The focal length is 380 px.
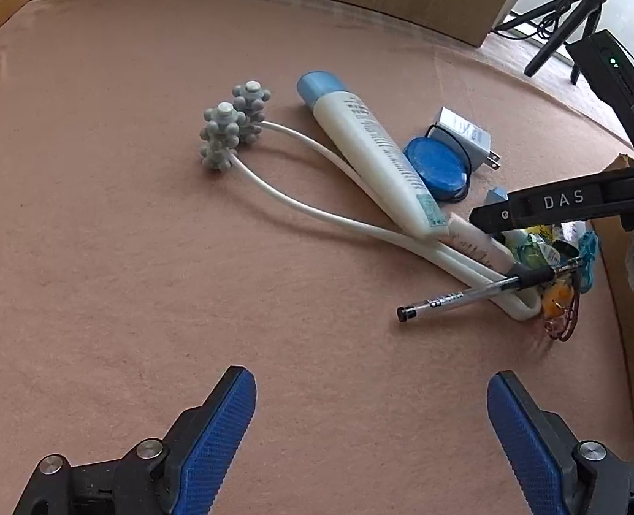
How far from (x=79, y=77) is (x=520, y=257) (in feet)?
1.188

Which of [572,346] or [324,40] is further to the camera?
[324,40]

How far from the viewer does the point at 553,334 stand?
0.693ft

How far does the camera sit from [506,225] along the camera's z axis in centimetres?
20.8

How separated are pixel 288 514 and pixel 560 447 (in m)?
0.133

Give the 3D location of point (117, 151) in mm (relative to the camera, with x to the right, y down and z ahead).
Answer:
(-131, -68, 214)

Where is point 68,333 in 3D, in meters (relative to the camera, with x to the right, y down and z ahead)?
(-0.130, 0.037, 0.161)

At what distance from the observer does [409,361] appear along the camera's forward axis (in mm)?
195

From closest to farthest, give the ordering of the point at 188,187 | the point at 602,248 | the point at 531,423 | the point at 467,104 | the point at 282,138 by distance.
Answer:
the point at 531,423 < the point at 188,187 < the point at 282,138 < the point at 602,248 < the point at 467,104

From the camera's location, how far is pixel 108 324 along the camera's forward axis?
0.169m

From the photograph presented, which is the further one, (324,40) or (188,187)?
(324,40)

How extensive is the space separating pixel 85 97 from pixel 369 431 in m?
0.295

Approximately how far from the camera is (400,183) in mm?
206

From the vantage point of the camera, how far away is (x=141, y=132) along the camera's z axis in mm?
225

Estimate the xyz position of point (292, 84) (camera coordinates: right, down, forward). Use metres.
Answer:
(-0.023, -0.136, 0.275)

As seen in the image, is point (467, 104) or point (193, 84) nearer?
point (193, 84)

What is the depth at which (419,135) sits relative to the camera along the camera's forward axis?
28.1 centimetres

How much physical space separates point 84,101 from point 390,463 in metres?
0.311

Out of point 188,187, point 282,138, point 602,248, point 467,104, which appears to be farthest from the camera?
point 467,104

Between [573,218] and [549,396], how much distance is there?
0.123m

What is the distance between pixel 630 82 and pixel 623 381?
23.6 centimetres

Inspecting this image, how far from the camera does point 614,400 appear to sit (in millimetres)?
210

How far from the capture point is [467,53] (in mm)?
387
